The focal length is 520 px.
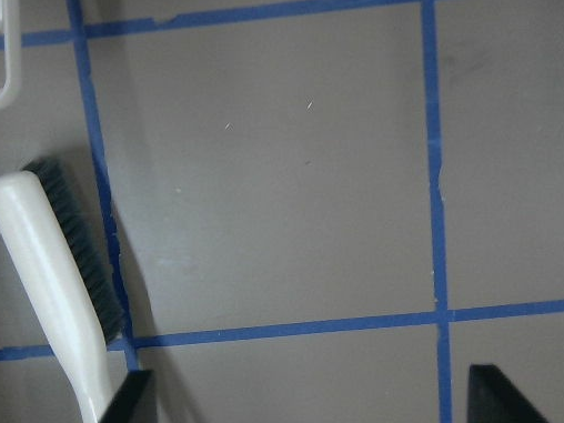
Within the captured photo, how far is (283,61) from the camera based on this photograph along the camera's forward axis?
364mm

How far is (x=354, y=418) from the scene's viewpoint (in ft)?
1.39

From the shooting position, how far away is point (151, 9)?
35.6 centimetres

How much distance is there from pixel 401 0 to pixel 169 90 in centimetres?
17.5

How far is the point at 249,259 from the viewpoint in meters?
0.40

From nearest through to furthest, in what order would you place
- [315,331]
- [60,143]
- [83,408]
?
[83,408] → [60,143] → [315,331]

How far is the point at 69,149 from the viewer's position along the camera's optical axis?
0.38m

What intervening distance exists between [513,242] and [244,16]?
25.9 centimetres

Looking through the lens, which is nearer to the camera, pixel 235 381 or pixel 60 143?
pixel 60 143

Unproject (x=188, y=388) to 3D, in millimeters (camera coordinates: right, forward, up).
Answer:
(-76, 419, -142)

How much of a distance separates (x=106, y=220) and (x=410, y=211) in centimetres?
22.9

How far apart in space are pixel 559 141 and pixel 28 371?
1.464 feet

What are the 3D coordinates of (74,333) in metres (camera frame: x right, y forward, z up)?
(-0.138, 0.343, -0.081)

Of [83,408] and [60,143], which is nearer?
[83,408]

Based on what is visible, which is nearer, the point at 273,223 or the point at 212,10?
the point at 212,10

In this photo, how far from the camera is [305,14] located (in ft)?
1.17

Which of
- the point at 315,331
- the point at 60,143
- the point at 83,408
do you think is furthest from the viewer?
the point at 315,331

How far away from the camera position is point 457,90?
368 millimetres

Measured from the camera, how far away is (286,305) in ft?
1.32

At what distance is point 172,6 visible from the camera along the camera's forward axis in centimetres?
35.5

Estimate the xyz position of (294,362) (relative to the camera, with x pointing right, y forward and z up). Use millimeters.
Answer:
(10, 414, -120)

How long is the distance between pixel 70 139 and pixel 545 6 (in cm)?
35.1

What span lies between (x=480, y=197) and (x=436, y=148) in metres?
0.05
